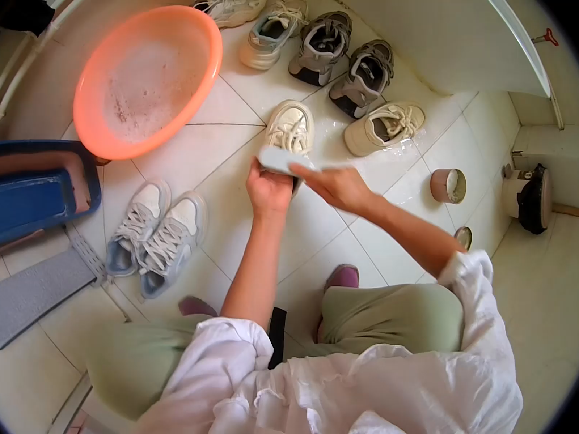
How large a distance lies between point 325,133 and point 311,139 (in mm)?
57

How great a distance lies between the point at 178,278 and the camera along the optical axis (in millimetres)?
483

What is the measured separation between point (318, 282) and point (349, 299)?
17.5 cm

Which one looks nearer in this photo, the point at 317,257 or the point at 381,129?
the point at 381,129

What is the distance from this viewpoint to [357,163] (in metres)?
0.511

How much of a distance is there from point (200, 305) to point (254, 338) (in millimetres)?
284

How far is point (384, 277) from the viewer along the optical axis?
1.902 feet

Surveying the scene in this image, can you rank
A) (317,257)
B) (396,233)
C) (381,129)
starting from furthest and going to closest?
1. (317,257)
2. (381,129)
3. (396,233)

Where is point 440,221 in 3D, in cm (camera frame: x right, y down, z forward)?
(46.9, 1.0, 57.1)

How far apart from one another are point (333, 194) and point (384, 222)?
99 mm

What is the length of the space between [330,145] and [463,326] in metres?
0.442

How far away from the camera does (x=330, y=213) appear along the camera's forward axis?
526mm

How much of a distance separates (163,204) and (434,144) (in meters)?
0.747

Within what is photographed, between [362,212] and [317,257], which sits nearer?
[362,212]

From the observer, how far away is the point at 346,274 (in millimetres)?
511

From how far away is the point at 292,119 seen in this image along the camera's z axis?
421 mm

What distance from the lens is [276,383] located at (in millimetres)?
197

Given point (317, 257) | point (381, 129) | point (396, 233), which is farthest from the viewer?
point (317, 257)

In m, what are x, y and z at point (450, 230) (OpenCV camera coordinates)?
(0.527, 0.041, 0.582)

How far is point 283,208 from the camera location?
37.4 centimetres

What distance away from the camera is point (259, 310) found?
1.033 ft

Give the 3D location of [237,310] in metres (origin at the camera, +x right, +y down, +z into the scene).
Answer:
(-0.077, 0.141, 0.307)
